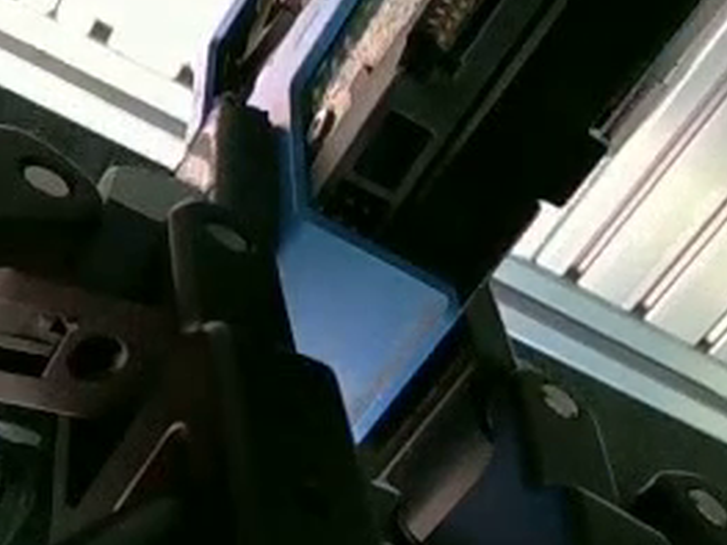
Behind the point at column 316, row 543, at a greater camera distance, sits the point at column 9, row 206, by 2.2 cm.
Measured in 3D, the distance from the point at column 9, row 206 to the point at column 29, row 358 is 1.6 cm.
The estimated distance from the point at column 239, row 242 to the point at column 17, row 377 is 2.8 cm.
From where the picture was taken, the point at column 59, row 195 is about 10.9 cm away.
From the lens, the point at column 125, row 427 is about 11.4 cm away.
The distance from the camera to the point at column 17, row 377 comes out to 10.8 cm.
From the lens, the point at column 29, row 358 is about 10.8 cm away.
